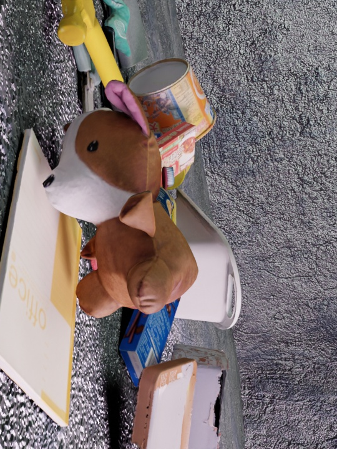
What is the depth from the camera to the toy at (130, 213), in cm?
51.5
